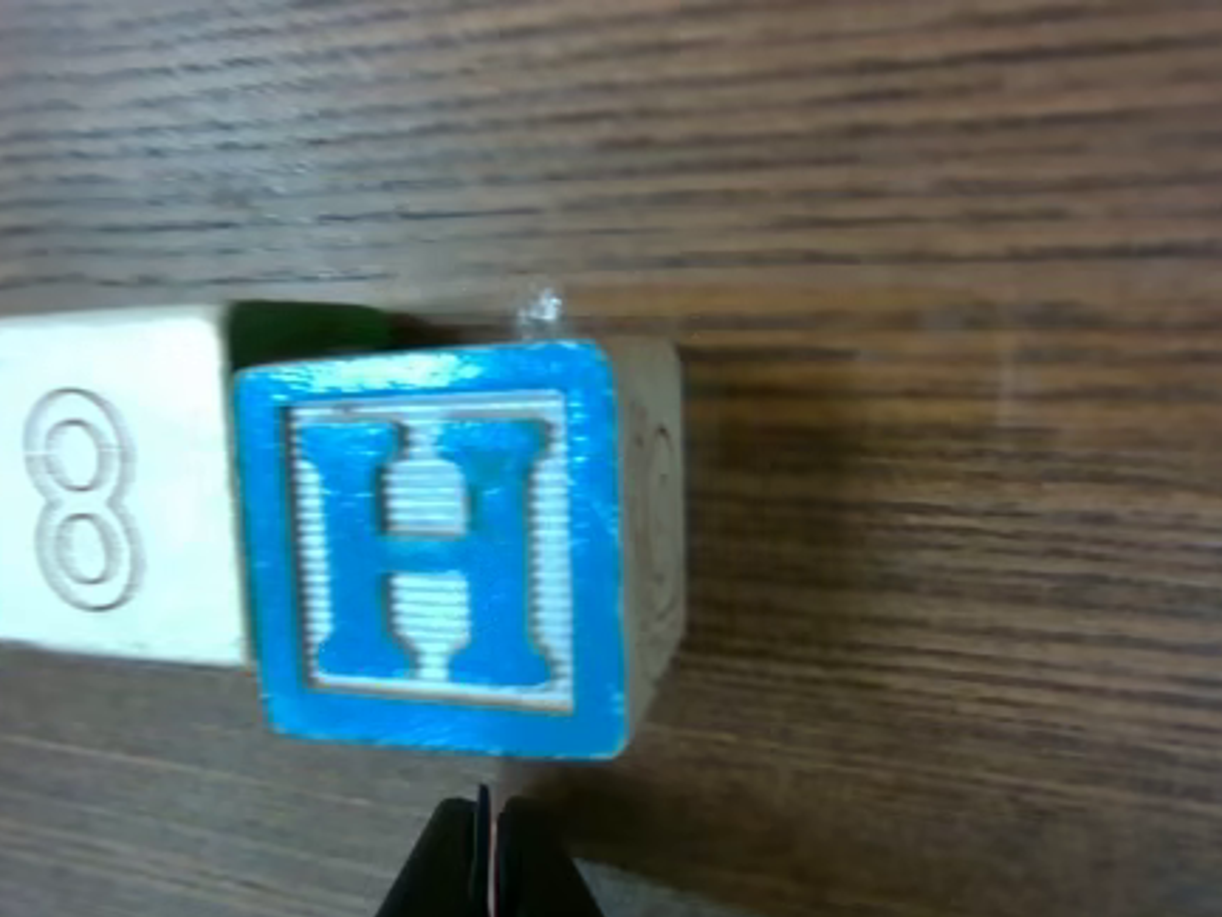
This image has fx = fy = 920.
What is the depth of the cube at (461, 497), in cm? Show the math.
True span ~ 2.9 cm
Edges: (461, 348), (461, 749)
Span in the image = 749 - 348 = 401 px
Depth = focal length * true span / span in the image = 920 * 2.9 / 401 = 6.7 cm
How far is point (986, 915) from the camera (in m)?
0.085
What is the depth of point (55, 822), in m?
0.126
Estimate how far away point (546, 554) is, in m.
0.062
